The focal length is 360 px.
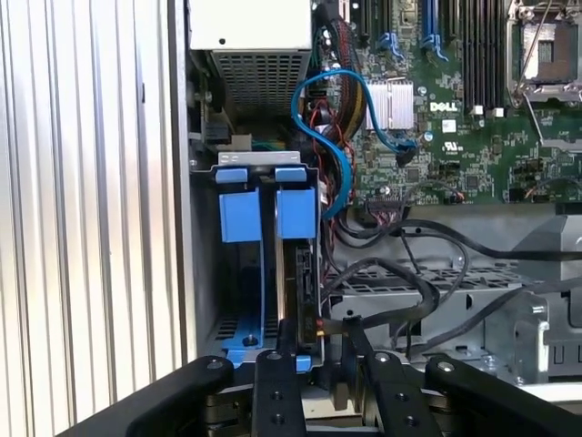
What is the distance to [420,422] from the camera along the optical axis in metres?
0.080

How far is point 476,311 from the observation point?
265mm

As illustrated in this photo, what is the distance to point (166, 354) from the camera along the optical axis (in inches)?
13.39

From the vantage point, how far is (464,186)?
343mm

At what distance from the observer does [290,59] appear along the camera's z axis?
0.640ft

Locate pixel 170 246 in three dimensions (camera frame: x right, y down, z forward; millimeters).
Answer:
(-113, 21, 338)

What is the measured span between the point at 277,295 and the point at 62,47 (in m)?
0.307

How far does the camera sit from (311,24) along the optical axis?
0.186 meters

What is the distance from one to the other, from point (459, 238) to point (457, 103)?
12.8 centimetres

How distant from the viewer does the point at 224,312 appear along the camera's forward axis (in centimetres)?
29.8

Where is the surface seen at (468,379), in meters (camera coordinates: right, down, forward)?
(0.051, 0.045, 0.103)

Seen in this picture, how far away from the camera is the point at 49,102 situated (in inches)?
12.77

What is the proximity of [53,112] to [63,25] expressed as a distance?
0.262 feet

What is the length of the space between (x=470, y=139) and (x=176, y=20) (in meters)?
0.282

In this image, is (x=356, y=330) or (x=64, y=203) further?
(x=64, y=203)

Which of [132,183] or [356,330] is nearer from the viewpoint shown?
[356,330]

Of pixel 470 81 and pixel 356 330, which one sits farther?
pixel 470 81
